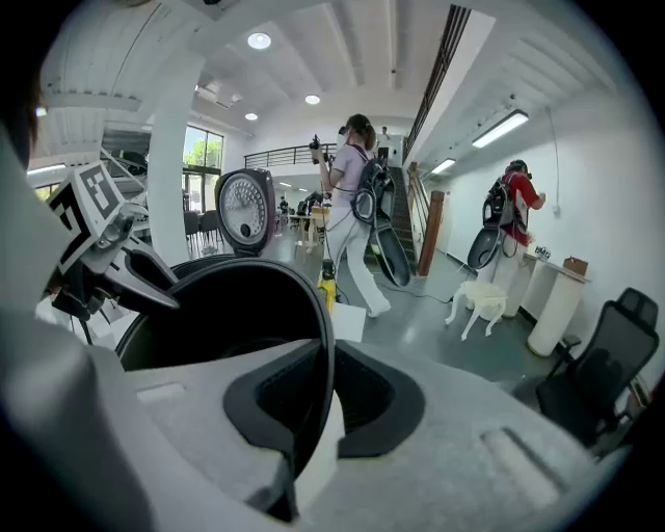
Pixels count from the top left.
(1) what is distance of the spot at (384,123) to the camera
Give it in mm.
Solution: Depth: 4442 millimetres.
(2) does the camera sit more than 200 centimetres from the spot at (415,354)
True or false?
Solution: False.
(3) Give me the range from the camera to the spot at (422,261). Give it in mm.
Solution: Its depth is about 2218 millimetres.
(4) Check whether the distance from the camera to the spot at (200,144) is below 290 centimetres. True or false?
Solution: False.
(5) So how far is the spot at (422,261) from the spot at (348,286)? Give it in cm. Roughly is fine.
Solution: Just about 130 centimetres.
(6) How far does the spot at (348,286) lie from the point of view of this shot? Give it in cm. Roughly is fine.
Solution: About 187 centimetres from the camera.
